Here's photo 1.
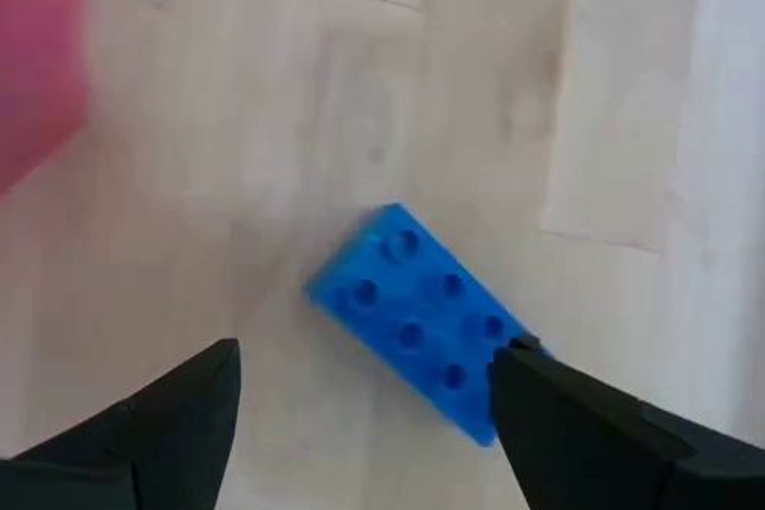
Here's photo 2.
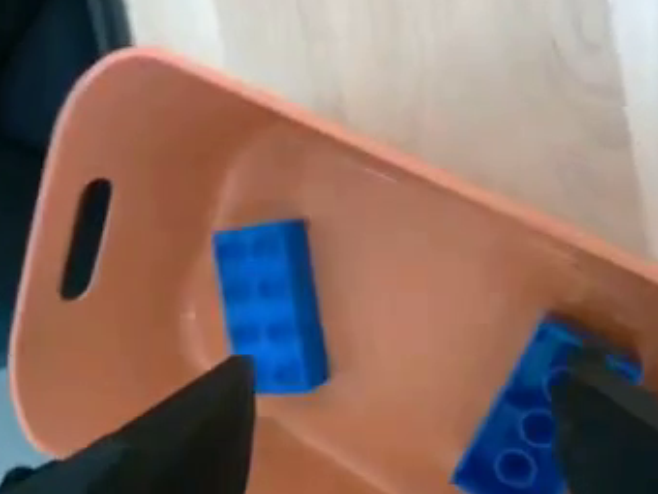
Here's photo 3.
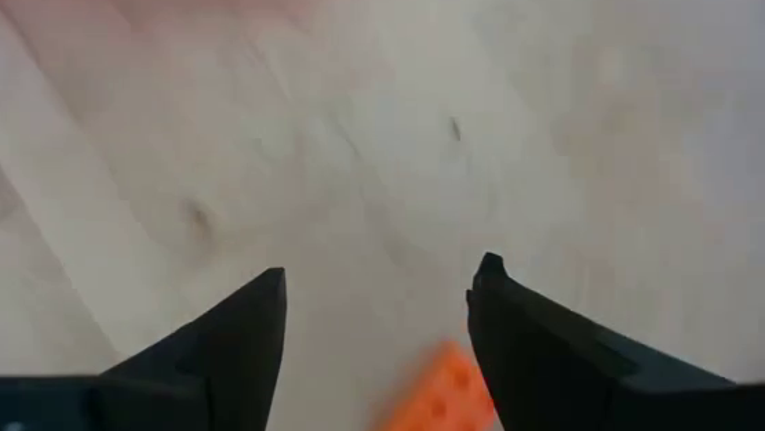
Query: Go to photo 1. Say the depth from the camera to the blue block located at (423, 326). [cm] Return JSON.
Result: {"answer_cm": 12.5}
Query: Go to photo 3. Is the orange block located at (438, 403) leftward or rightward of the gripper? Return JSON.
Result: {"answer": "right"}
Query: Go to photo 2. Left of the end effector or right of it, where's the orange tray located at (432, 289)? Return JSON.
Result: {"answer": "right"}
